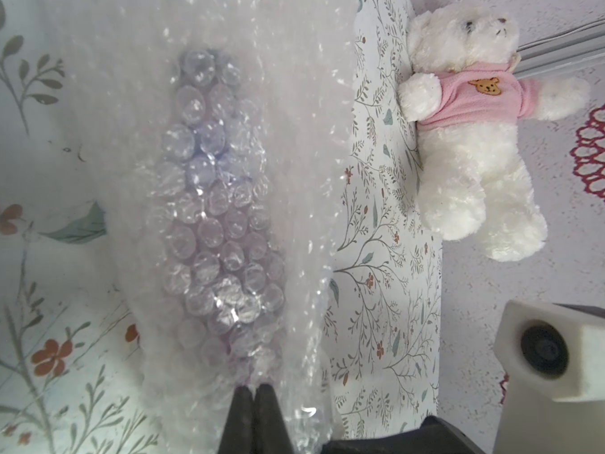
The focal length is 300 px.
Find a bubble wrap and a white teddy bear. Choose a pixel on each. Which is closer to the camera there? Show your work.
Bubble wrap: at (211, 74), depth ≈ 11.4 cm
White teddy bear: at (465, 100), depth ≈ 36.9 cm
Depths: 11.4 < 36.9
Answer: bubble wrap
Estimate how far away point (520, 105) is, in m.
0.387
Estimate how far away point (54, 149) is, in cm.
10.9
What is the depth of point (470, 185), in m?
0.324
